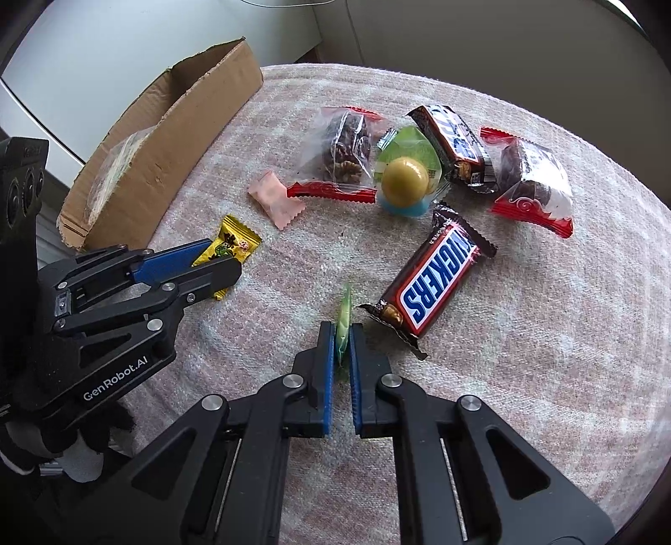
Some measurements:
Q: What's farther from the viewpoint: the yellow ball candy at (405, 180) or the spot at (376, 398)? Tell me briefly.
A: the yellow ball candy at (405, 180)
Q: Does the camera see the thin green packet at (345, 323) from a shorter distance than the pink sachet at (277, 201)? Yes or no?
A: Yes.
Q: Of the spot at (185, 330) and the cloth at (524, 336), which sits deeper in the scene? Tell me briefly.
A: The spot at (185, 330), I'd say.
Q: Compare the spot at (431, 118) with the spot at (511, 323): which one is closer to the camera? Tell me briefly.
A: The spot at (511, 323).
